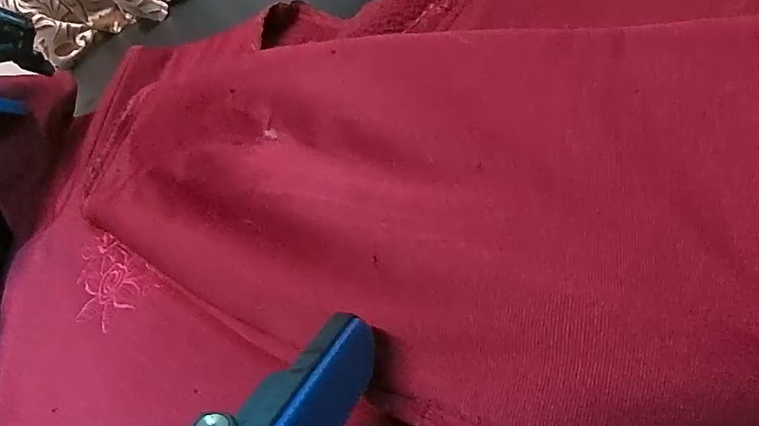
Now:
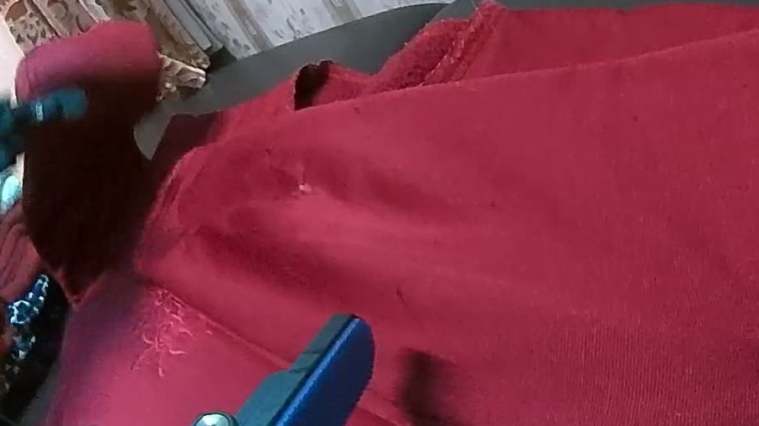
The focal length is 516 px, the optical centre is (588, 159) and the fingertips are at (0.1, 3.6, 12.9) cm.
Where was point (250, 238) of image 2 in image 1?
[207, 186]
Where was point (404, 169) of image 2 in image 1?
[381, 121]
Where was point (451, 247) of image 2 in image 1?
[432, 211]
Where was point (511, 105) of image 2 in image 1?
[504, 61]
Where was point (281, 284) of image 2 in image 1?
[240, 240]
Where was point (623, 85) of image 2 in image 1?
[625, 55]
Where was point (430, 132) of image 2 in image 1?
[413, 84]
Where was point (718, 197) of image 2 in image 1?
[720, 178]
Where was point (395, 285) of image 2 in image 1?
[370, 250]
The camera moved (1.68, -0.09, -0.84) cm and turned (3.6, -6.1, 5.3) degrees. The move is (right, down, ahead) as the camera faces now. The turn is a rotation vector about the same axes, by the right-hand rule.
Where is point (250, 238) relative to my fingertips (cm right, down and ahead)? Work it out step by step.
Same point in image 1: (207, 186)
Lens distortion: too large to triangulate
Depth by eye: about 17.7 cm
Right of the camera: about -13.9 cm
Down from the camera: about 3.2 cm
From the fingertips = (right, down, depth) - fingertips = (-13.9, 3.2, 17.7) - (0.1, 3.6, 12.9) = (-14.0, -0.4, 4.8) cm
Would closing now pinch that exact spot? no
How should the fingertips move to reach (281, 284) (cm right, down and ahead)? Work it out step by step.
Same point in image 1: (240, 240)
Lens distortion: too large to triangulate
Depth by eye: about 16.1 cm
Right of the camera: about -11.3 cm
Down from the camera: about 4.6 cm
From the fingertips = (right, down, depth) - fingertips = (-11.3, 4.6, 16.1) - (0.1, 3.6, 12.9) = (-11.4, 1.0, 3.2) cm
Would closing now pinch that exact spot? no
